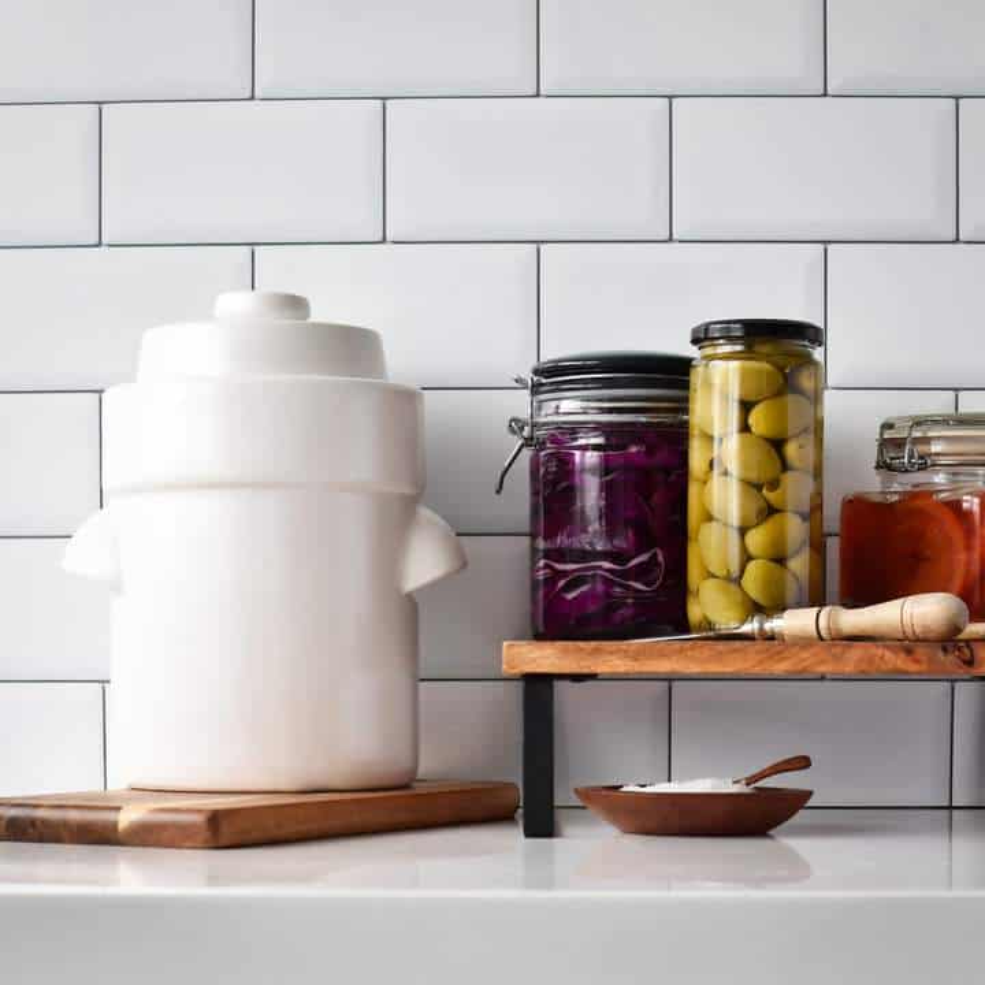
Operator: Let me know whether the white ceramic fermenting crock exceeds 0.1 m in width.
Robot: yes
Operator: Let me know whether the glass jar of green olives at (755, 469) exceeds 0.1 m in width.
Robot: no
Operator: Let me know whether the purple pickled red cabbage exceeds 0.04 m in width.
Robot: yes
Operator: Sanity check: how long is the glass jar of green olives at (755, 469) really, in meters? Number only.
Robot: 0.15
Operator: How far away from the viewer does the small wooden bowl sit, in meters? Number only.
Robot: 1.17
